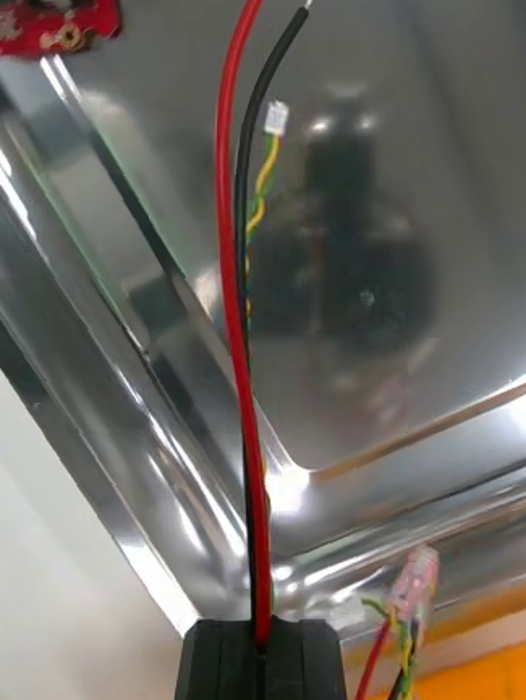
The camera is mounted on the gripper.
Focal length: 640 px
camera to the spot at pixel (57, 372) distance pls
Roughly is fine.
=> 8 in
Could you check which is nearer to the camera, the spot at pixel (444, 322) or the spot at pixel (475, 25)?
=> the spot at pixel (475, 25)
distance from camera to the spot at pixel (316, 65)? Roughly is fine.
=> 7 in
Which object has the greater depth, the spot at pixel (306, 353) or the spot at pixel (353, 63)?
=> the spot at pixel (306, 353)
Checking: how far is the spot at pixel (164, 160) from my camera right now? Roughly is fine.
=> 8 in
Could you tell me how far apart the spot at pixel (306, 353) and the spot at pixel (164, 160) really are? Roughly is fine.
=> 3 in
